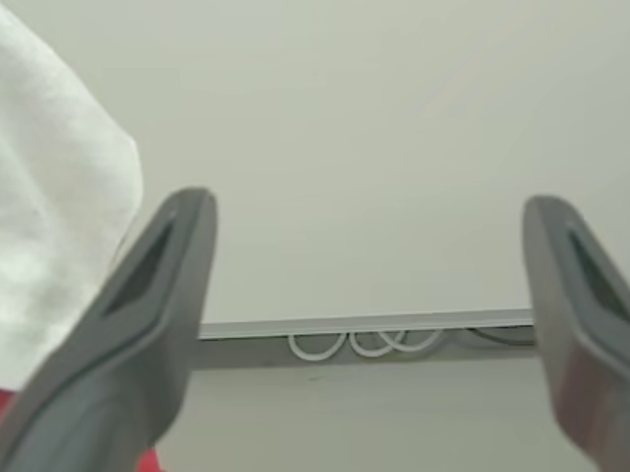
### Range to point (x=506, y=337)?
85.2 centimetres from the camera.

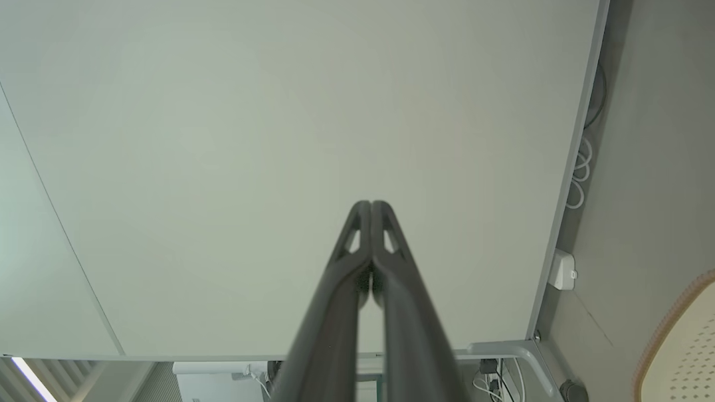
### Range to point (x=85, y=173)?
70.0 centimetres from the camera.

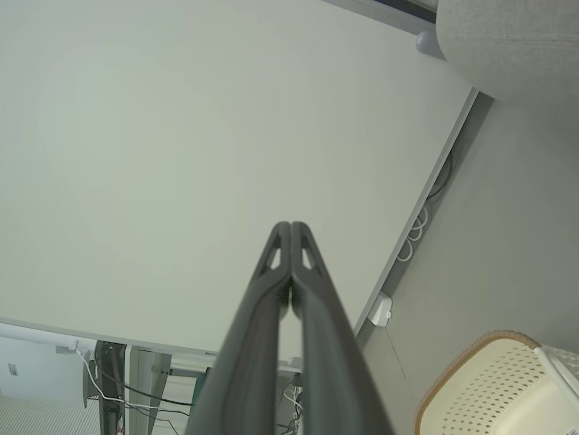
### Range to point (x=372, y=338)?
96.1 centimetres from the camera.

